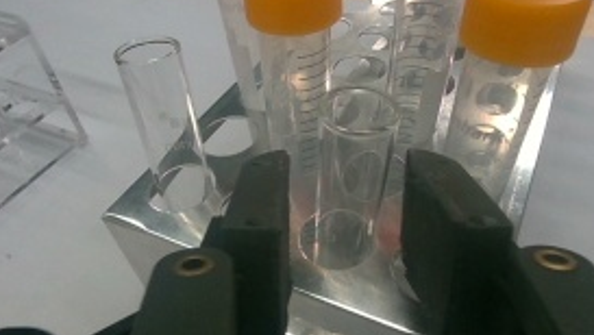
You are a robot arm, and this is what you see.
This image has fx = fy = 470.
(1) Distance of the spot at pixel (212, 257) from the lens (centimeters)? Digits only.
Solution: 7.3
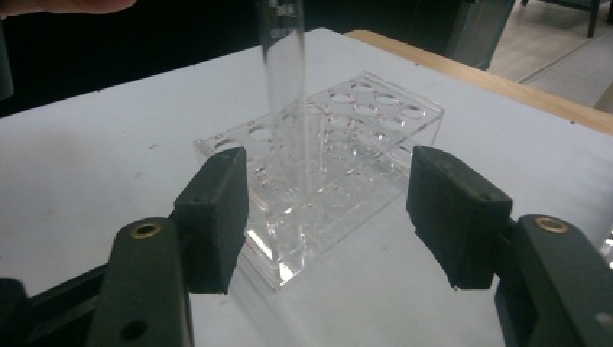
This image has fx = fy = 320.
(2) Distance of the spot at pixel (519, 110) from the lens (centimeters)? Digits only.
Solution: 36.0
